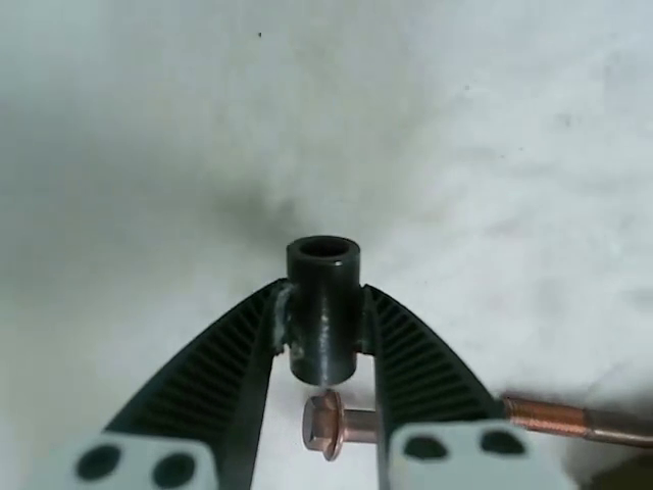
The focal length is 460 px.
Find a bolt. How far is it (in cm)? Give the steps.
Pixel: (330, 426)
Opposite edges: (304, 412), (363, 442)
Size in pixels = √((363 - 304)² + (442 - 412)²) = 66 px
True size ≈ 2.3 cm
Depth = focal length · true size / size in pixels = 460 · 2.3 / 66 = 16.0 cm
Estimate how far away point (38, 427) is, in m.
0.165
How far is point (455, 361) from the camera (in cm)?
10.0
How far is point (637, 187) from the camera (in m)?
0.154
